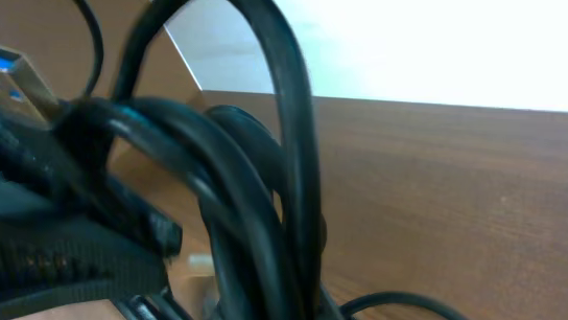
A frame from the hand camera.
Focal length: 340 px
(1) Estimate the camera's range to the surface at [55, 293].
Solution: It's roughly 4.1 inches from the lens.
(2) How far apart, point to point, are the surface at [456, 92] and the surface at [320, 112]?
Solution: Roughly 10.8 inches in a straight line.
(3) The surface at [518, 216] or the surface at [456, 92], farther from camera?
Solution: It's the surface at [456, 92].
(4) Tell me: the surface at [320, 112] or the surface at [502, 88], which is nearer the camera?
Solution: Should be the surface at [502, 88].
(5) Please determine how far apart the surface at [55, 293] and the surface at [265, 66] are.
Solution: Around 31.3 inches, point to point.
